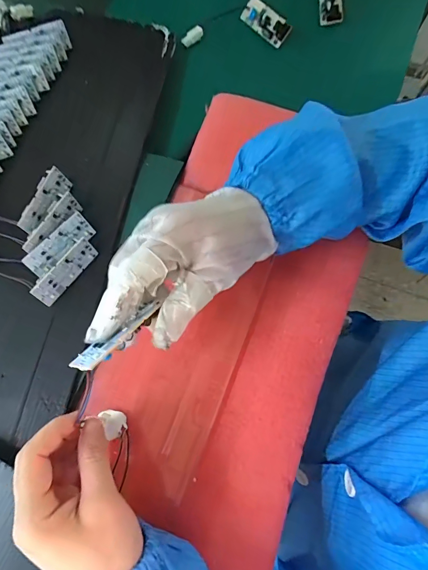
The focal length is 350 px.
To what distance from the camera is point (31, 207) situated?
0.312 meters

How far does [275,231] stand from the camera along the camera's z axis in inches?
10.10

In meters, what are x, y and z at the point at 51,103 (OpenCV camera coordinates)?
(-0.176, -0.192, 0.389)

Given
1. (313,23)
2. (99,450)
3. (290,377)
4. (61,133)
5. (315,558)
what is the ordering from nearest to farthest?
(99,450)
(290,377)
(315,558)
(61,133)
(313,23)

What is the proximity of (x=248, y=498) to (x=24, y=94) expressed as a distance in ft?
1.421

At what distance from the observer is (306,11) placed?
0.464 metres

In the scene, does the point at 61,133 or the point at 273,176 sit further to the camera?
the point at 61,133

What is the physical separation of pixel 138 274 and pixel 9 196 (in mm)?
244

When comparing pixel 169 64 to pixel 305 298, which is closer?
pixel 305 298

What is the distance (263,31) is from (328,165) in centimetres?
28.2

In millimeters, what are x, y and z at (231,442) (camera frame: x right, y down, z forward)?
(14, 131, 276)

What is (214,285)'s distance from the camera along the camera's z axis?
0.735 ft

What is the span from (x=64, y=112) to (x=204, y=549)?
0.443 metres

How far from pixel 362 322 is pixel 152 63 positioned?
43.8cm

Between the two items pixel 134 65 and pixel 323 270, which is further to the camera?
pixel 134 65

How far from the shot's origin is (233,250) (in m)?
0.228

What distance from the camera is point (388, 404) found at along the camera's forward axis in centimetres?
27.6

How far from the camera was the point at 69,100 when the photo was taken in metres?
0.393

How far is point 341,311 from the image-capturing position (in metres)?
0.320

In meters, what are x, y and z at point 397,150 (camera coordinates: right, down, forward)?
(0.146, -0.105, 0.301)

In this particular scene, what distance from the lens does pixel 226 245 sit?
0.732 ft

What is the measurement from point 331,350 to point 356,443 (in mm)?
80

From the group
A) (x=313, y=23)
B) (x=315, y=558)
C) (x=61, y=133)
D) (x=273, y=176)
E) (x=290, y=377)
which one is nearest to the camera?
(x=273, y=176)
